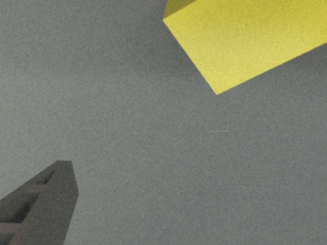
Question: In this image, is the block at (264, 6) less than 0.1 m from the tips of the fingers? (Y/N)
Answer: Y

